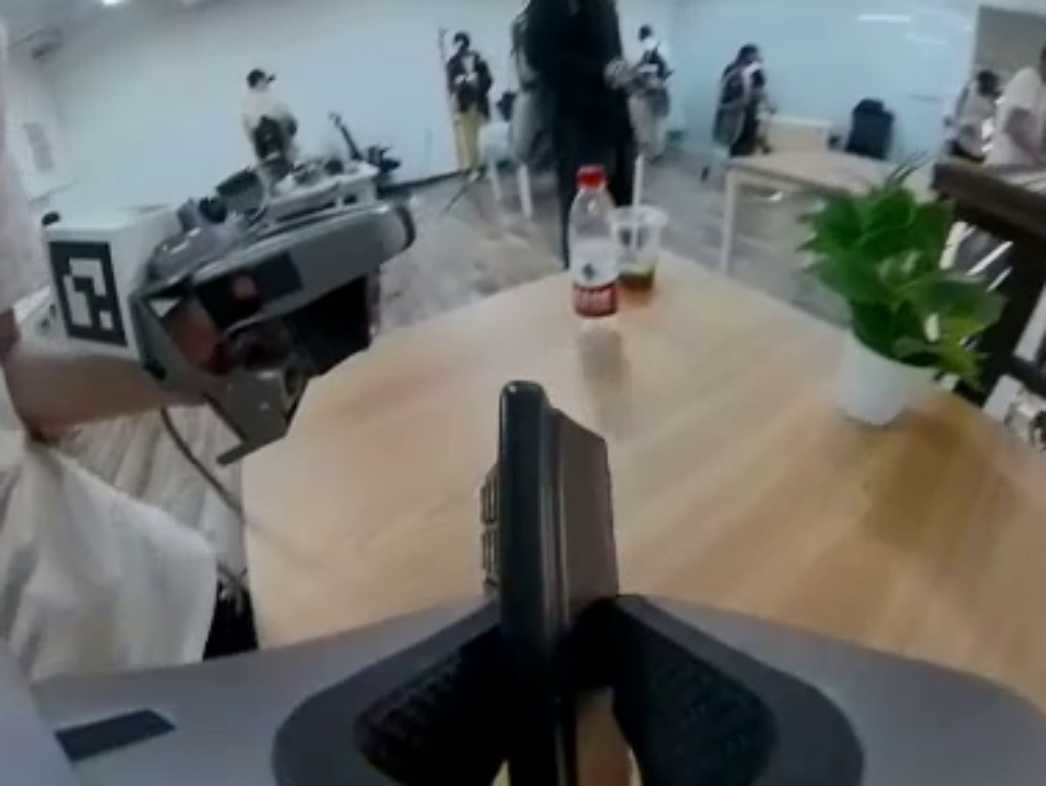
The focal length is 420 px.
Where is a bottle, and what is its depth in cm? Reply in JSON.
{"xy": [595, 212], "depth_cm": 46.9}
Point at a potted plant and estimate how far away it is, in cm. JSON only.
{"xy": [878, 245], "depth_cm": 33.7}
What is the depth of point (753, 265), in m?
2.58
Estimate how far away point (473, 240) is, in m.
2.72
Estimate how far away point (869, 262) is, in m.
0.34
